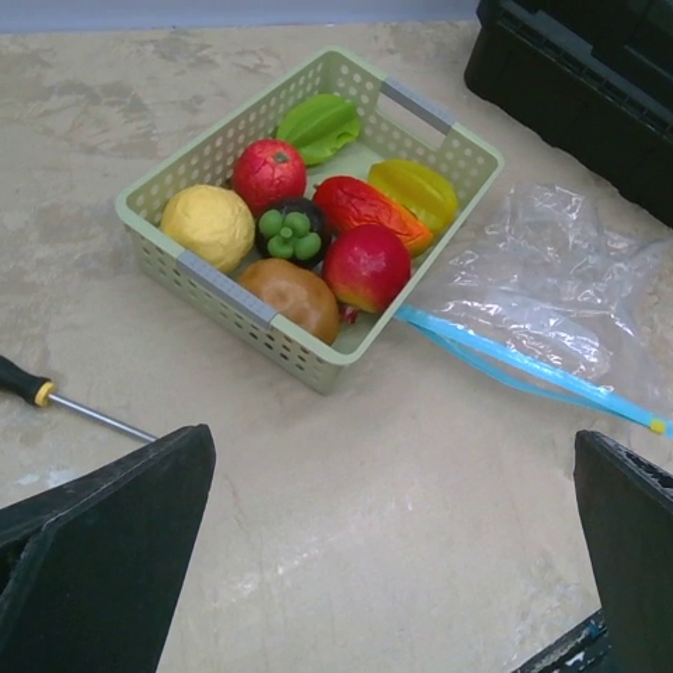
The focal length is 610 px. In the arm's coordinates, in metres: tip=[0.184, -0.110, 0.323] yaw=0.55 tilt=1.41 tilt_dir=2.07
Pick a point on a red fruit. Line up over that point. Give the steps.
Red fruit: at (366, 265)
Spot straight below the gripper: (263, 614)
Gap right in the image ≈ 0.041 m
Gap up in the image ≈ 0.252 m
Image right, in the arm's axes = (cos(yaw), sin(yaw)) = (cos(0.55), sin(0.55)) = (0.853, 0.523)
Image up, in the arm's axes = (-sin(yaw), cos(yaw)) = (-0.523, 0.853)
Move = gap right × image right + gap up × image up = 0.041 × (0.853, 0.523) + 0.252 × (-0.523, 0.853) = (-0.097, 0.236) m
New position = tip + move = (0.184, -0.110) + (-0.097, 0.236) = (0.087, 0.126) m
Length of the move = √((-0.097)² + 0.236²) = 0.255 m
Lined up to begin with (within 0.02 m)? 0.255 ≥ 0.02, so no
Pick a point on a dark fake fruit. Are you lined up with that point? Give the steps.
Dark fake fruit: at (292, 225)
Spot straight below the gripper: (263, 614)
Gap right in the image ≈ -0.022 m (measured in the arm's xy plane; from this camera angle, the point appears right of the landing spot)
Gap up in the image ≈ 0.275 m
Image right, in the arm's axes = (cos(yaw), sin(yaw)) = (cos(0.55), sin(0.55)) = (0.853, 0.523)
Image up, in the arm's axes = (-sin(yaw), cos(yaw)) = (-0.523, 0.853)
Move = gap right × image right + gap up × image up = -0.022 × (0.853, 0.523) + 0.275 × (-0.523, 0.853) = (-0.163, 0.223) m
New position = tip + move = (0.184, -0.110) + (-0.163, 0.223) = (0.021, 0.113) m
Length of the move = √((-0.163)² + 0.223²) = 0.276 m
Lined up (within 0.02 m)? 0.276 ≥ 0.02, so no
